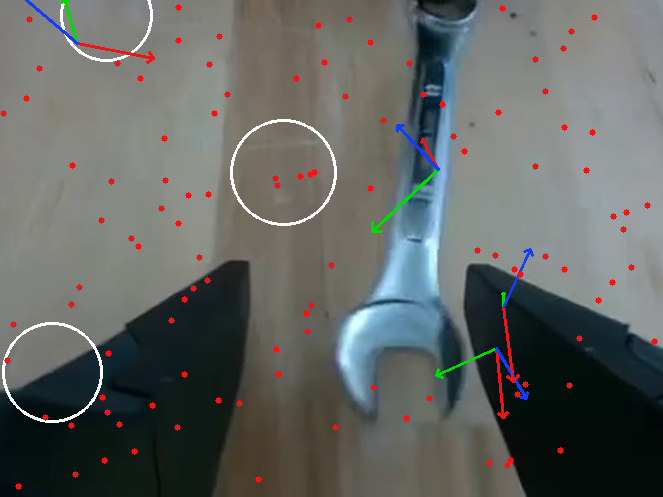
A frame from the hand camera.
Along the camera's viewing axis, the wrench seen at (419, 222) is five inches out.
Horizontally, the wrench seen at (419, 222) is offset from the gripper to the right.
